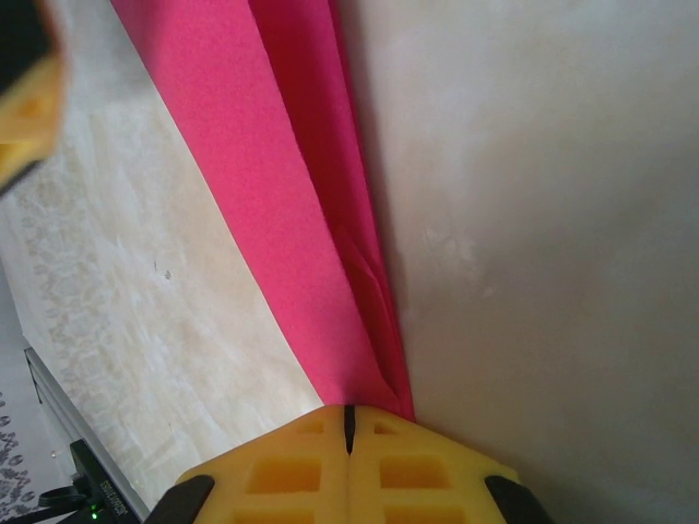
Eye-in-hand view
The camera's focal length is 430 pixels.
Input: Depth comparison between pixel (89,75) and pixel (377,95): which is farther?
Output: Pixel (89,75), I'd say.
Input: Depth comparison between pixel (6,335) and pixel (508,224): which is farther?
Output: Pixel (6,335), I'd say.
Input: Depth comparison between pixel (49,416) and pixel (594,107): which is farther?
Output: Pixel (49,416), I'd say.
Input: If I drew a straight line from pixel (462,334) to pixel (6,335), how long would it be? Roughly is fine.
Output: About 62 centimeters, straight-line.
Input: Is the separation between pixel (462,334) and the camera under 3.5 centimeters? Return a boolean.
Output: false
